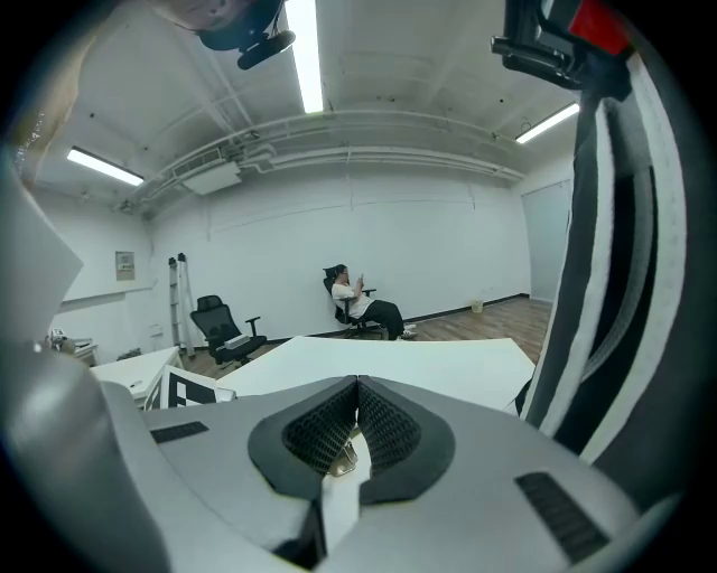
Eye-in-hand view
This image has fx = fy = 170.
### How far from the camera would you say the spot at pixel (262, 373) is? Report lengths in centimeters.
That's 51.5 centimeters.

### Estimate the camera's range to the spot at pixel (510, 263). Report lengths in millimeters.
Close to 2976 millimeters.

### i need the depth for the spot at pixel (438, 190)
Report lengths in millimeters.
Roughly 2676 millimeters.

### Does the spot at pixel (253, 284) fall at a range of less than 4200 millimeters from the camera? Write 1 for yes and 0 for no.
1

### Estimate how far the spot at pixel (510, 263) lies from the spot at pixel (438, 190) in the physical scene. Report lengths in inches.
Best guess: 88.9 inches.

